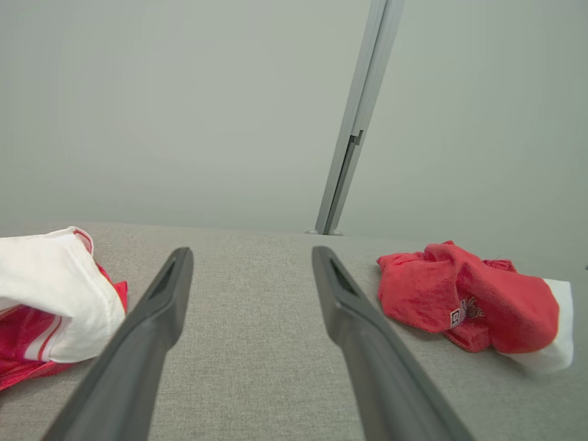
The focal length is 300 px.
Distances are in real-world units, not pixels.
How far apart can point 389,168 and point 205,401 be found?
690 millimetres

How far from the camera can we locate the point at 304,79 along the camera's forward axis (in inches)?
24.35

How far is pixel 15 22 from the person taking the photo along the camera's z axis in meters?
0.433

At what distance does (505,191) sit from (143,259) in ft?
3.100

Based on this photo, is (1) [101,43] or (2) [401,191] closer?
(1) [101,43]

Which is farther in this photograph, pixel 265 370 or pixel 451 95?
pixel 451 95

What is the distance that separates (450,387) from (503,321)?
0.237 ft

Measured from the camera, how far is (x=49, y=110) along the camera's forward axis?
506 mm

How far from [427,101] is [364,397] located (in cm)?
77.2

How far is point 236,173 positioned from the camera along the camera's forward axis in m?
0.666

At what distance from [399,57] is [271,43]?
278mm

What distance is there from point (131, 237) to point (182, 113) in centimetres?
32.1

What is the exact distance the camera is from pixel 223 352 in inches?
9.14

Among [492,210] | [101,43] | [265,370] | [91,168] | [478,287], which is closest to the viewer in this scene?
[265,370]

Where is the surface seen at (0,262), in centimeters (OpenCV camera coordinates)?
(-18.0, 2.6, 16.2)

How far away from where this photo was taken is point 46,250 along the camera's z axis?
0.193 m

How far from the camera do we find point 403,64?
2.174 ft

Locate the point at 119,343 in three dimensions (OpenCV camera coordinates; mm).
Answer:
(-39, 28, 64)

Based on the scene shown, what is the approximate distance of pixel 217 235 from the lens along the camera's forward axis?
414 millimetres

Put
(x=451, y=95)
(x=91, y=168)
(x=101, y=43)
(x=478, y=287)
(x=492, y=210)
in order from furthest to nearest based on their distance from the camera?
(x=492, y=210)
(x=451, y=95)
(x=91, y=168)
(x=101, y=43)
(x=478, y=287)

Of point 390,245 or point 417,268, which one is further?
point 390,245

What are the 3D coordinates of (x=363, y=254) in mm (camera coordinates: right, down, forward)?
(95, 48, 437)

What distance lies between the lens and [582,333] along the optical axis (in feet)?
1.212
